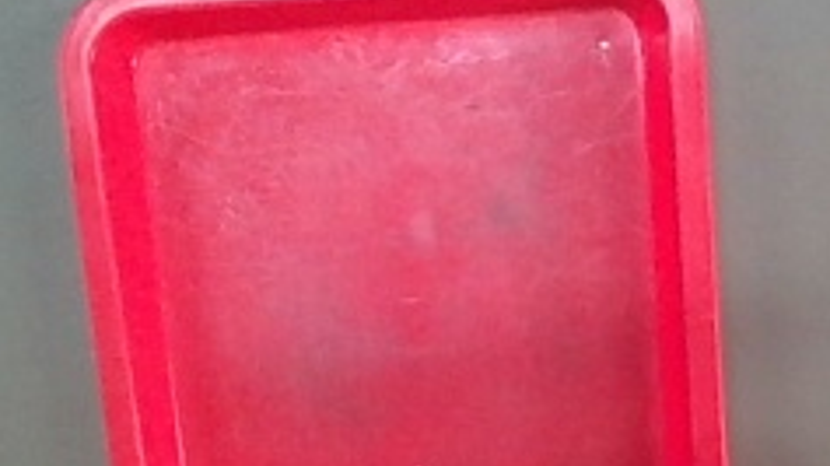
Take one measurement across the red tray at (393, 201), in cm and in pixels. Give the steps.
Actual size ≈ 26.2 cm
Edge pixels: (102, 368), (716, 317)
Size in the image = √((716 - 102)² + (368 - 317)²) = 616 px
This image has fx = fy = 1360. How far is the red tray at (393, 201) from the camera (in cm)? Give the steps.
Distance from the camera = focal length · actual size / size in the image = 1360 · 26.2 / 616 = 57.8 cm
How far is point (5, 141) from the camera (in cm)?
58.4
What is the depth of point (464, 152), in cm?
58.9
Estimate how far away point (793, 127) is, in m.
0.592
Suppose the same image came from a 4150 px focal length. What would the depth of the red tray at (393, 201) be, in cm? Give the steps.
Distance from the camera = focal length · actual size / size in the image = 4150 · 26.2 / 616 = 176.5 cm
